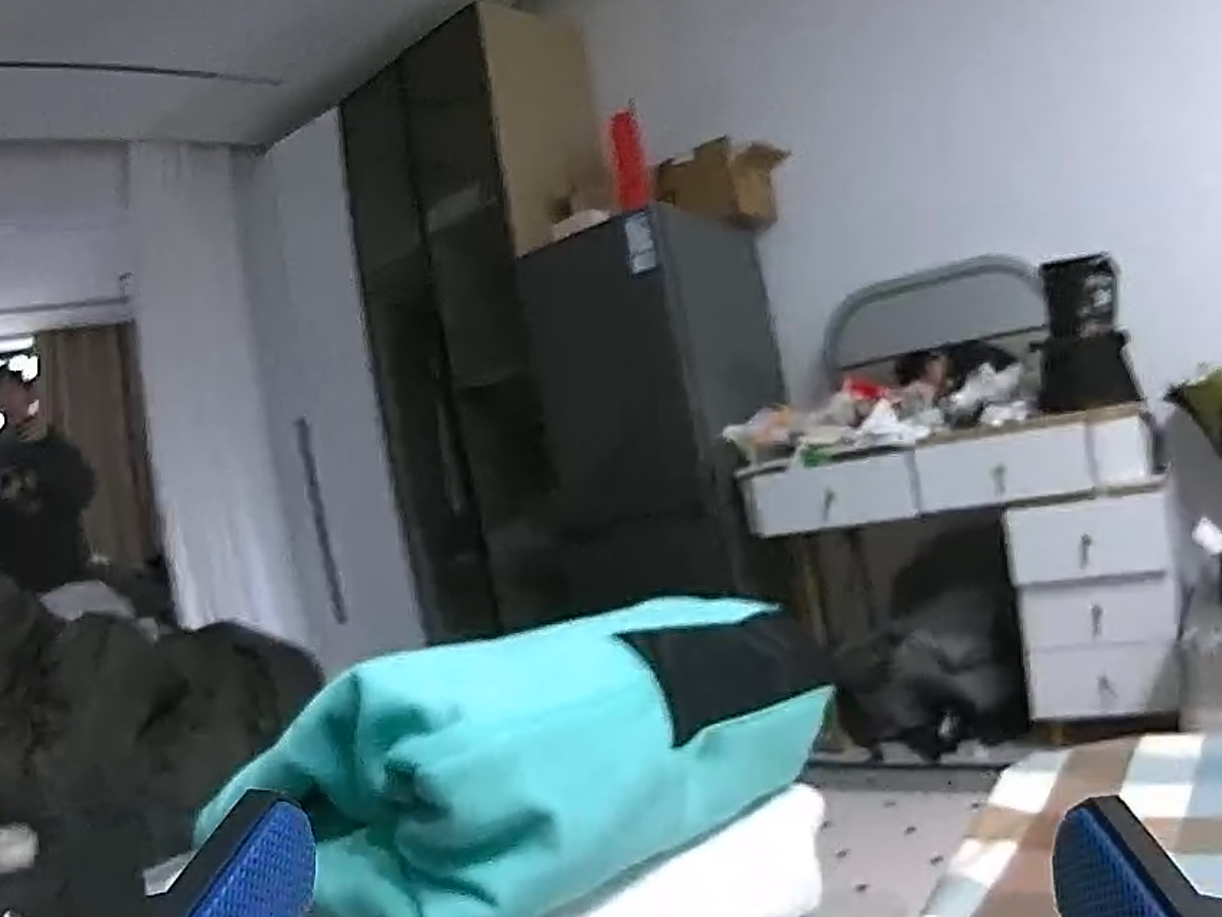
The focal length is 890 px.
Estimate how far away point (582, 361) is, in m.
2.03
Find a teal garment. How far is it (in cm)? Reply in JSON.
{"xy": [482, 786], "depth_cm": 28.6}
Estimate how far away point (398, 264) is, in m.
2.37
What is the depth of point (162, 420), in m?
2.39
